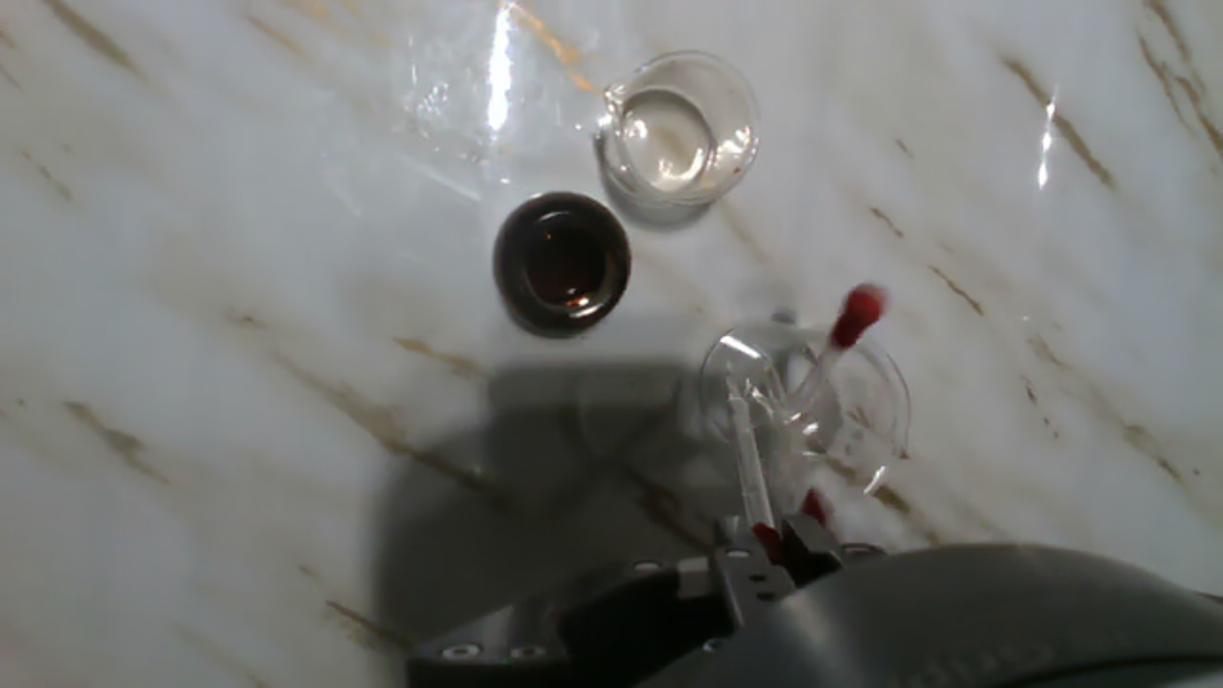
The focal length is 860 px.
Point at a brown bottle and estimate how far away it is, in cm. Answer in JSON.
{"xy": [562, 241], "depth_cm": 32.4}
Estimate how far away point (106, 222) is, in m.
0.38
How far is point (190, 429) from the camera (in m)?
0.40
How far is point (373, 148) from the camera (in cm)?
39.1
